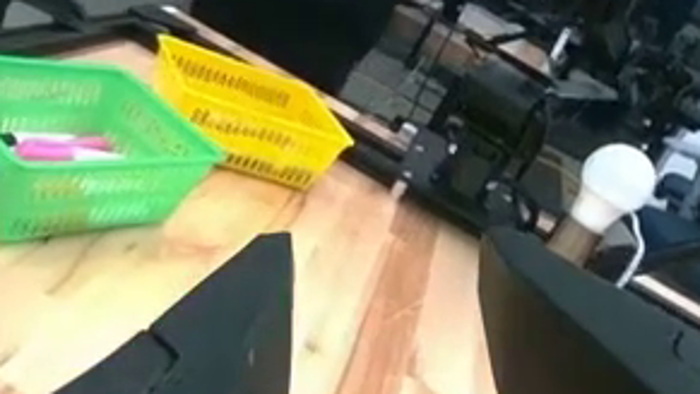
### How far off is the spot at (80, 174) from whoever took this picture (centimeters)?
39.7 centimeters

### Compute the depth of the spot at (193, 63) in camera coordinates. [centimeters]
65.4 centimeters

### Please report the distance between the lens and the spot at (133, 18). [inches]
30.2 inches

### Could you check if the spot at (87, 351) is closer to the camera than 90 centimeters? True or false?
true

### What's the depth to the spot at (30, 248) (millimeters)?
404 millimeters

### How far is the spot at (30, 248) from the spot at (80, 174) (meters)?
0.048 meters

